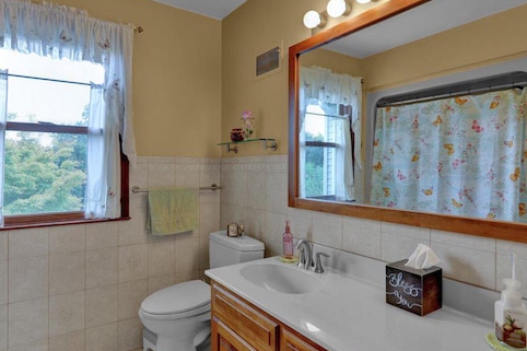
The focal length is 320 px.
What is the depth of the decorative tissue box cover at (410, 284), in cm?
114.7
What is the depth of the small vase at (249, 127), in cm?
220.6
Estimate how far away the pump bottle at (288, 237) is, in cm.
179.9
